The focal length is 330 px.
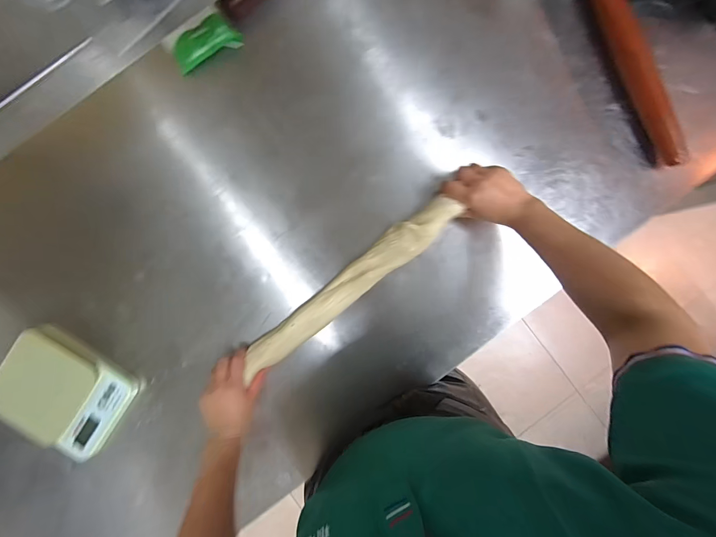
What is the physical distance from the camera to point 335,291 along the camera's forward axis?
0.534 m

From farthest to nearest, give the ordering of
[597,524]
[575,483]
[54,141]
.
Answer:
[54,141]
[575,483]
[597,524]

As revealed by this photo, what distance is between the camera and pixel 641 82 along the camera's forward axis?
1.794 feet

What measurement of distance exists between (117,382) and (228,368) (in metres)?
0.195

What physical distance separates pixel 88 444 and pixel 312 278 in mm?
452

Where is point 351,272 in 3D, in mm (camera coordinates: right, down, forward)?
(-10, 6, 528)

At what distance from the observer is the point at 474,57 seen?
0.586 m

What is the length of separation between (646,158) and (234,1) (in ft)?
2.431

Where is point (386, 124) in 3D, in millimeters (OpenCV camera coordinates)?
(55, -278, 644)

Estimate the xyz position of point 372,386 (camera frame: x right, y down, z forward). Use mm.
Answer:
(24, 198, 556)

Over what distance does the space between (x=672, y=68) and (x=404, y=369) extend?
70.3 centimetres

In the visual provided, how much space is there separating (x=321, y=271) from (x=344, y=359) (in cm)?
15.4

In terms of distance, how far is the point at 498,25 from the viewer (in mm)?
572

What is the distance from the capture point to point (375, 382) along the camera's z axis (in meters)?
0.556

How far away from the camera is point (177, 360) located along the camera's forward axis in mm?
564

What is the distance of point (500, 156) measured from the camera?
0.588m

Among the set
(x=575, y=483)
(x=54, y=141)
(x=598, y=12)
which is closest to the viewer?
(x=575, y=483)

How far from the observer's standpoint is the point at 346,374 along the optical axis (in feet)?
1.820

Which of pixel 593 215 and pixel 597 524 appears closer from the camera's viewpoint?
pixel 597 524

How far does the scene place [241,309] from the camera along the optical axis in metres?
0.570

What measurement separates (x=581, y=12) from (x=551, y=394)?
123.2cm

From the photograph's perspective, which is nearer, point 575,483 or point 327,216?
point 575,483
